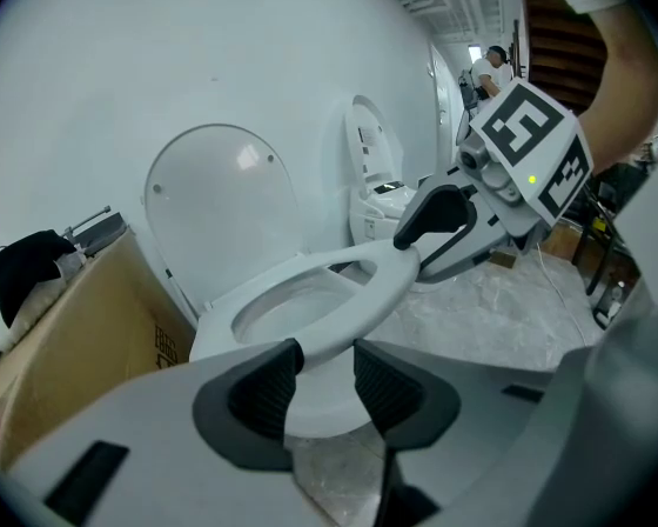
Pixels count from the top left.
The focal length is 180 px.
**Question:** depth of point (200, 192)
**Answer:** Approximately 30.7 centimeters

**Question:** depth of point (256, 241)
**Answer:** Approximately 43.0 centimeters

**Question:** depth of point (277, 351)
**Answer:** Approximately 9.2 centimeters

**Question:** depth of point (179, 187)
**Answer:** Approximately 27.4 centimeters

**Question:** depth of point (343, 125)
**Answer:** Approximately 79.1 centimeters

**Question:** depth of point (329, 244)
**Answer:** Approximately 101.3 centimeters

